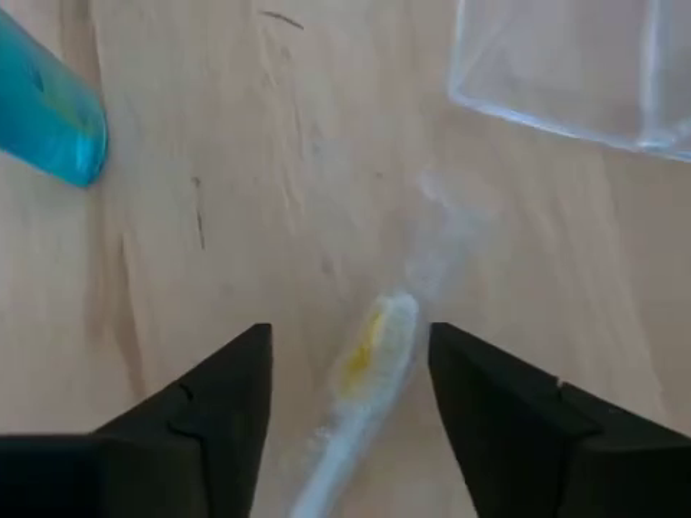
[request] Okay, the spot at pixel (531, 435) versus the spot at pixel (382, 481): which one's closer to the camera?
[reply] the spot at pixel (531, 435)
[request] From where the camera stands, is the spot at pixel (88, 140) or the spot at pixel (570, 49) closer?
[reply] the spot at pixel (88, 140)
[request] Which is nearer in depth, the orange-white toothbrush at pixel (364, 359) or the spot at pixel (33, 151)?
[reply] the spot at pixel (33, 151)
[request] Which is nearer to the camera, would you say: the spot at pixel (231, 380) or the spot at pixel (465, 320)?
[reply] the spot at pixel (231, 380)
